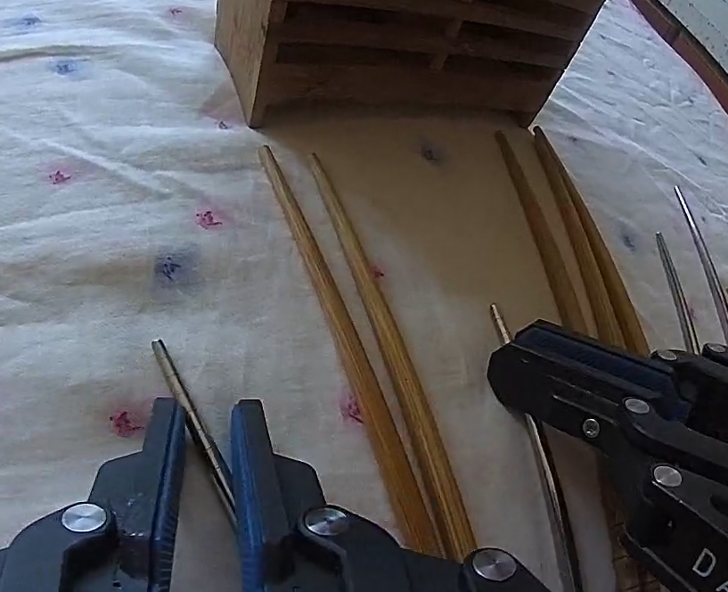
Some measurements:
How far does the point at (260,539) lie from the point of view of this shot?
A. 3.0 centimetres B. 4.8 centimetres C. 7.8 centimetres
C.

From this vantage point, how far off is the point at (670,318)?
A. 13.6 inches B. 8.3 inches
B.

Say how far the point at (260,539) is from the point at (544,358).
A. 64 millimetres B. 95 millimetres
B.

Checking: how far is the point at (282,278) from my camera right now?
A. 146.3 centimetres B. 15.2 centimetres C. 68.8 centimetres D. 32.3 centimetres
B.

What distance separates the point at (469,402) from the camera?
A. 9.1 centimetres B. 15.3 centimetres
B.

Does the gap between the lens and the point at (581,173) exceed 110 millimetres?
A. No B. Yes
B.

